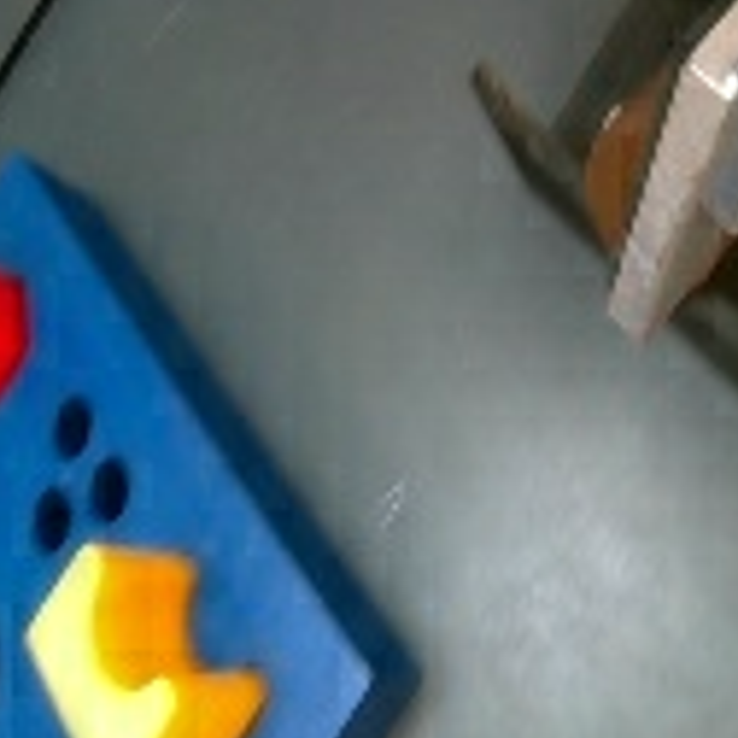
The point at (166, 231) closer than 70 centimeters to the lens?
Yes
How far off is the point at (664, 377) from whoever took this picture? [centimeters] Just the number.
31.8
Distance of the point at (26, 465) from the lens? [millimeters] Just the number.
356
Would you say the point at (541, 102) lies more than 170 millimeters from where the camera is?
Yes
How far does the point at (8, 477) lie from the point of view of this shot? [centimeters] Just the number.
35.8
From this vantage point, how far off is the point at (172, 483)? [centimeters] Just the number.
32.9
